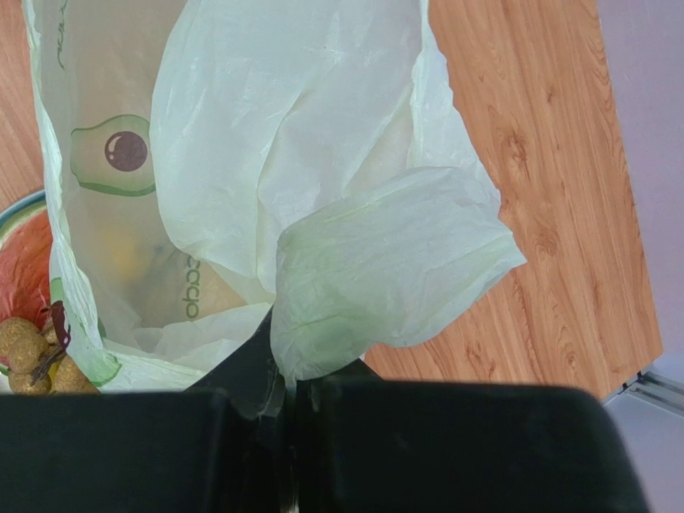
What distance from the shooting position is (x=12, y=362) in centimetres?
28.1

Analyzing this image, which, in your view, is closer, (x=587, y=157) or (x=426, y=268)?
(x=426, y=268)

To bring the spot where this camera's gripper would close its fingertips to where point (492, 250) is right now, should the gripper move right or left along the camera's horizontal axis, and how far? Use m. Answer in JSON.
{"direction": "right", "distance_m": 0.055}

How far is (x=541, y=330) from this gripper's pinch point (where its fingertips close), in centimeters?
49.7

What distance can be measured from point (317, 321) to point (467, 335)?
1.465 feet

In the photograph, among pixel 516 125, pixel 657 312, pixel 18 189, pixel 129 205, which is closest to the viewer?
pixel 129 205

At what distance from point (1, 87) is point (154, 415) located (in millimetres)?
378

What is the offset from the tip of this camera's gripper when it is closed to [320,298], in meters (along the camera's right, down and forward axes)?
(0.011, -0.007, -0.040)

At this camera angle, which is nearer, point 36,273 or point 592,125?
point 36,273

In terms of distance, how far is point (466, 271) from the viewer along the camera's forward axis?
12.0 cm

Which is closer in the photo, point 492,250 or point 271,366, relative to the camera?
point 271,366

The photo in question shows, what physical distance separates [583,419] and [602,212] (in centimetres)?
62.5

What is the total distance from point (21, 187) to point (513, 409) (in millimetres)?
381

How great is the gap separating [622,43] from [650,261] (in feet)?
0.90

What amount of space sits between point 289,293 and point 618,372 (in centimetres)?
66.8

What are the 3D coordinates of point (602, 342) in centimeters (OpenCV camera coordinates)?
(33.0, 11.0, 62.2)

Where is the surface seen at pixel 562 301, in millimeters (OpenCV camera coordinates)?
(262, 54, 579)

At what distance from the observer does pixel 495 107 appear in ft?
1.61

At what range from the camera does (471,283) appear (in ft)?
0.39

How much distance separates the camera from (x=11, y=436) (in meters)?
0.03

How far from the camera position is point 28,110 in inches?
12.21

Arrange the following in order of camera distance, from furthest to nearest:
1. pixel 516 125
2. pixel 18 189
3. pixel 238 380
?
pixel 516 125 > pixel 18 189 > pixel 238 380

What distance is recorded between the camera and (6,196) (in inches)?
12.33

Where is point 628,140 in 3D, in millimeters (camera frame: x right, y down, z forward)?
(334, -136, 572)

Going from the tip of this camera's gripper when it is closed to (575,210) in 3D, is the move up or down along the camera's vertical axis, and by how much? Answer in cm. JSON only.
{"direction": "up", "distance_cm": 7.0}

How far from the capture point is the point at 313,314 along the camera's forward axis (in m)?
0.11

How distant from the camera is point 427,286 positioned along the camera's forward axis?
11.6 centimetres
